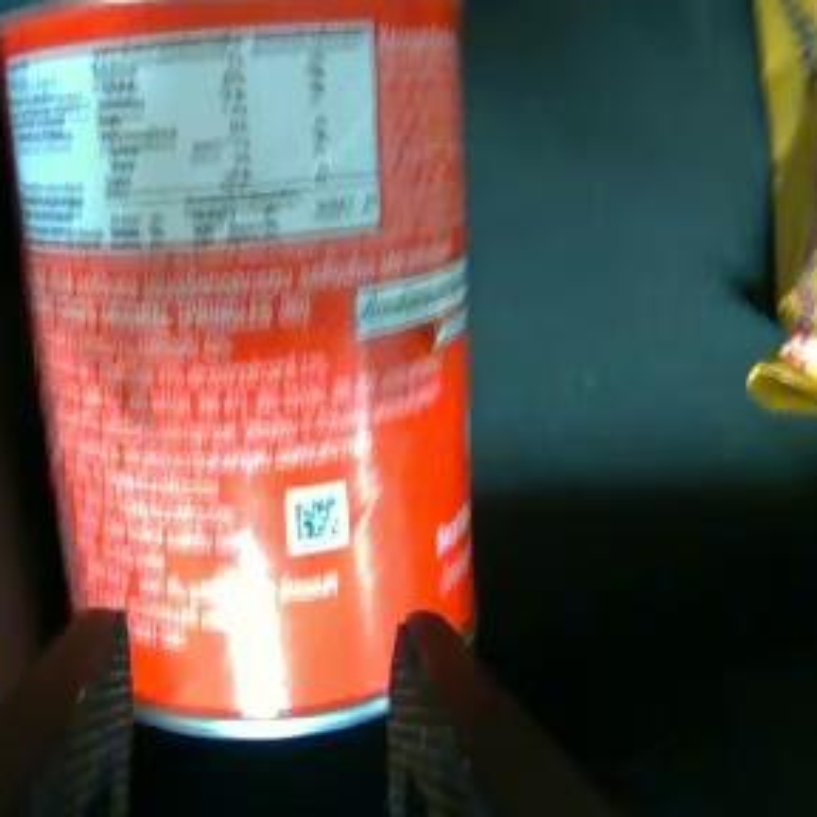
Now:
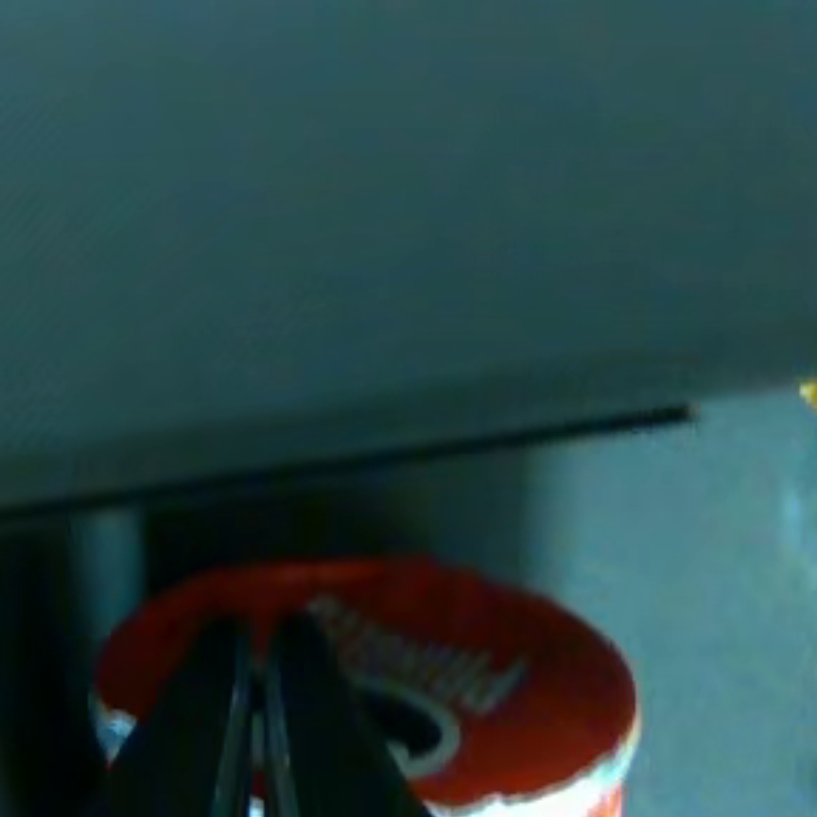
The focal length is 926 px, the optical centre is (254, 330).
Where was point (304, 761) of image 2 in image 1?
on the gripper
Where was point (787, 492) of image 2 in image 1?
out of view
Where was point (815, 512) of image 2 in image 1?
out of view
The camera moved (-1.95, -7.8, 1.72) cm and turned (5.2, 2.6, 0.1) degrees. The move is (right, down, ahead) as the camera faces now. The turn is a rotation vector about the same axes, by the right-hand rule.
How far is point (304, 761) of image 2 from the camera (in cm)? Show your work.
In image 1: it moves with the camera, so can't triangulate
Depth by eye ~ 6.3 cm
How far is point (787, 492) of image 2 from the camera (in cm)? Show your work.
In image 1: out of view, so can't triangulate
Depth by eye ~ 16.3 cm
